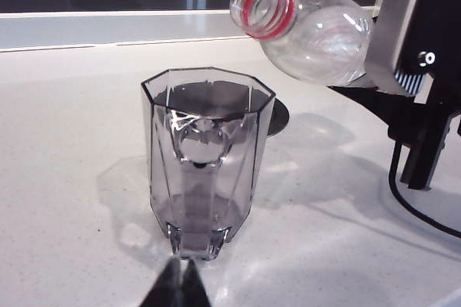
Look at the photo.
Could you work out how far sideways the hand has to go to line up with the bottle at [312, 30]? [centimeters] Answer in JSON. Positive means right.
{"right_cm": 6.5}
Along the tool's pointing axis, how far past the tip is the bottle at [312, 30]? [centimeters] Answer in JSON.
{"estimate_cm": 15.2}
